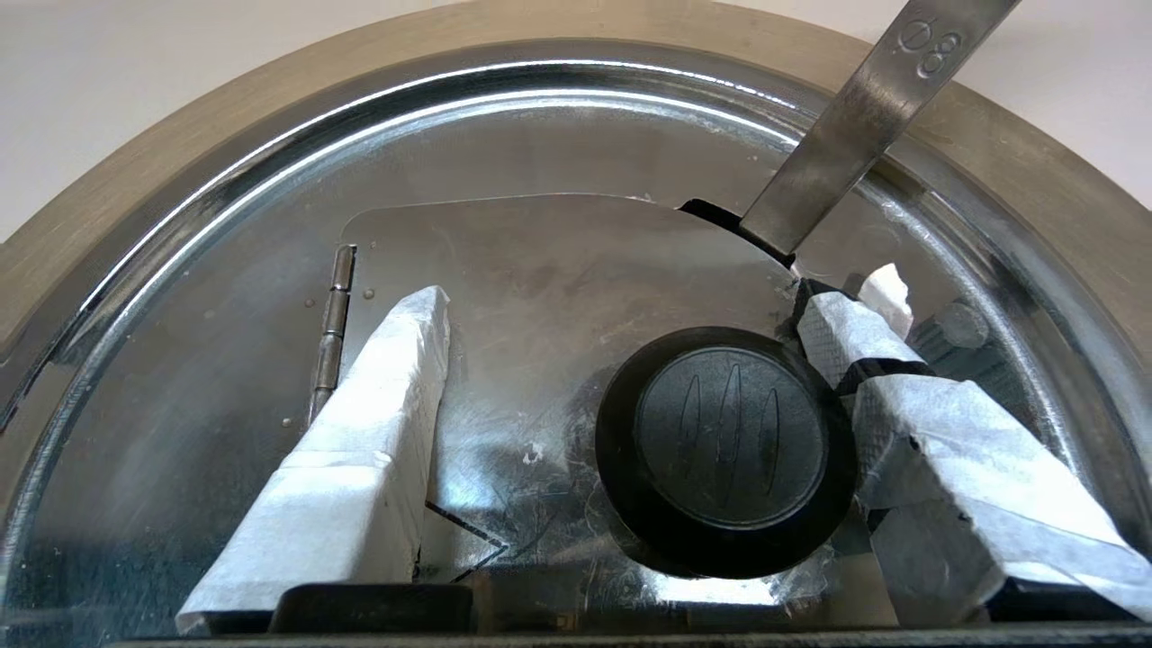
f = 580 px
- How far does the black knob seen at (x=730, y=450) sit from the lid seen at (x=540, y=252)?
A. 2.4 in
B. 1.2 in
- A. 2.4 in
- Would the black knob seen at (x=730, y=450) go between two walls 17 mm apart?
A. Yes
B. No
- B. No
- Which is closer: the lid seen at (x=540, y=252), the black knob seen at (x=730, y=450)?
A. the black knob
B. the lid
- A. the black knob
